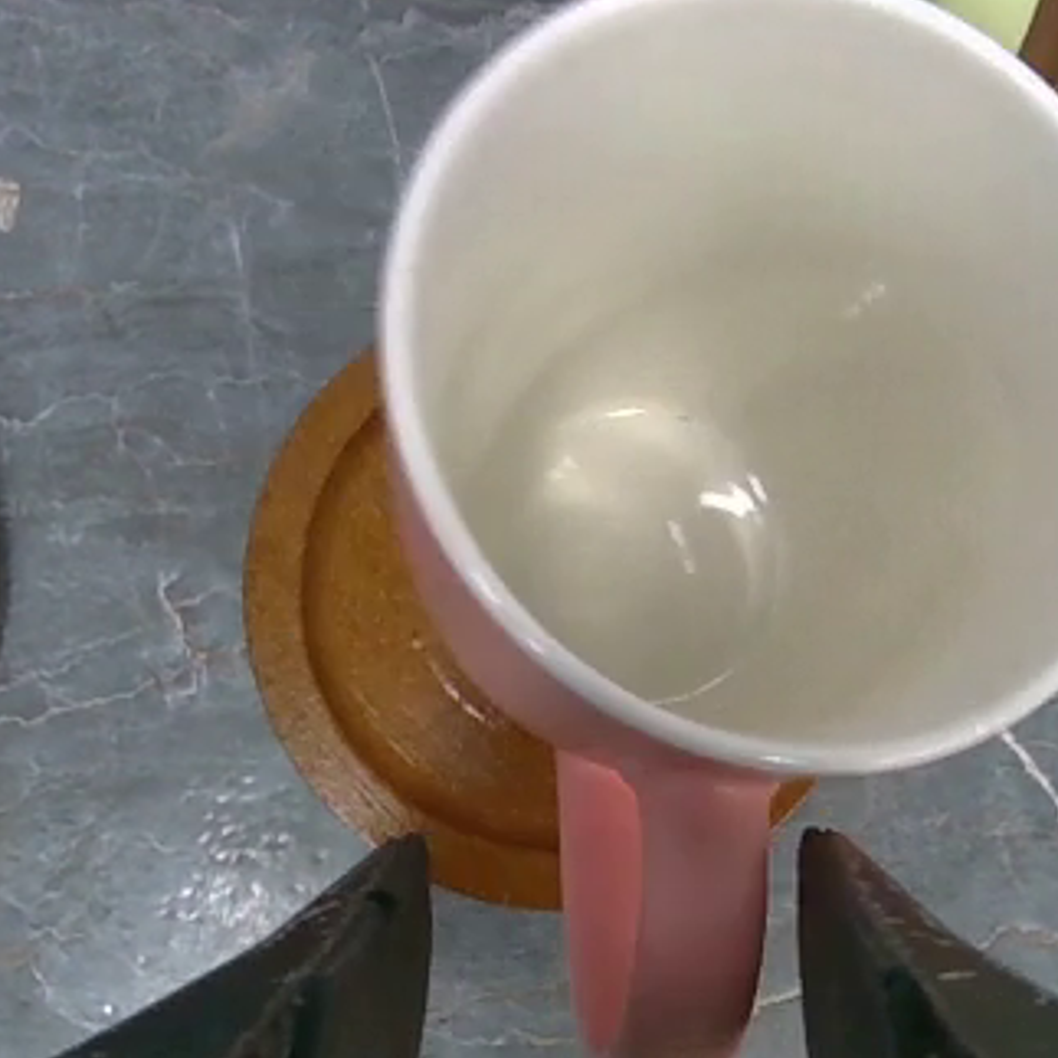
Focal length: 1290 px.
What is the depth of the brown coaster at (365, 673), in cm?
21.6
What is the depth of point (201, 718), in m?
0.22
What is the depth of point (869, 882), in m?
0.13
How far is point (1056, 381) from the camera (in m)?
0.14
